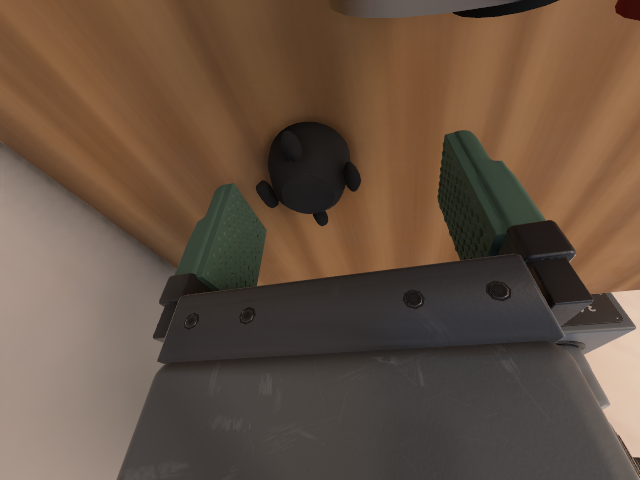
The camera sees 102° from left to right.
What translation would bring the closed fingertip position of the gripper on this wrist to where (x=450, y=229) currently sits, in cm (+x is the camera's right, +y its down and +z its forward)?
(5.0, 2.0, -1.2)

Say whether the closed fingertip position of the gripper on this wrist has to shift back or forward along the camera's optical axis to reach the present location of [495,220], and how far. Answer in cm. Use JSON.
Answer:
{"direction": "back", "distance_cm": 5.4}

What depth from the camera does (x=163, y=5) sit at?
0.382ft

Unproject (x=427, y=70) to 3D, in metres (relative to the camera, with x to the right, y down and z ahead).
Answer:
(0.056, -0.089, 0.136)

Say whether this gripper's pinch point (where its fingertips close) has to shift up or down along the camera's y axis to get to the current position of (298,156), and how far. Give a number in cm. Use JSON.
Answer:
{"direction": "up", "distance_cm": 2.2}

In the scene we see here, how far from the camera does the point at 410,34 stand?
0.406 ft

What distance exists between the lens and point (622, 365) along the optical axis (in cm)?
183.3

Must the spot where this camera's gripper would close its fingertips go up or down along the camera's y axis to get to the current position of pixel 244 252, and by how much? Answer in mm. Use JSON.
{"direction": "down", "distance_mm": 30}

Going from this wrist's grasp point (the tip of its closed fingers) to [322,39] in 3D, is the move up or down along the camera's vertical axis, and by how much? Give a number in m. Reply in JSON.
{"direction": "up", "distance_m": 0.073}

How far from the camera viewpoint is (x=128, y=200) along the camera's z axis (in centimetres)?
21.4

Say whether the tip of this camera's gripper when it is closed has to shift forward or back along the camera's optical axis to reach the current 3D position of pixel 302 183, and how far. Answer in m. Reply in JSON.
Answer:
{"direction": "forward", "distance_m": 0.022}

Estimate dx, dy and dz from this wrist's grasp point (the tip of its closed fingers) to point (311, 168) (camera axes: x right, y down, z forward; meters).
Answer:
(-0.014, -0.016, 0.017)

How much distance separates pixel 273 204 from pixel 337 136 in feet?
0.195

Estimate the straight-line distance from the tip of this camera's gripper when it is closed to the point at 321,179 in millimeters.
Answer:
24

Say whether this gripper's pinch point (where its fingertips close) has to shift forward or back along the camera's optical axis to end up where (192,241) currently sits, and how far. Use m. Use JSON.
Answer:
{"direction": "back", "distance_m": 0.023}

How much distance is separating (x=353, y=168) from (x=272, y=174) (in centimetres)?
4.9

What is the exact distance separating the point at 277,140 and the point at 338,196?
5.1 cm

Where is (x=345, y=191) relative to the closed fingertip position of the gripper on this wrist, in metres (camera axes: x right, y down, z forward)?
(0.011, -0.014, 0.074)

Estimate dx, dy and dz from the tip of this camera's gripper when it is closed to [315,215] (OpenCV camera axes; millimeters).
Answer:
(-12, 7, 51)

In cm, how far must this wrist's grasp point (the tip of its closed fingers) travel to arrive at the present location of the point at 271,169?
5.4
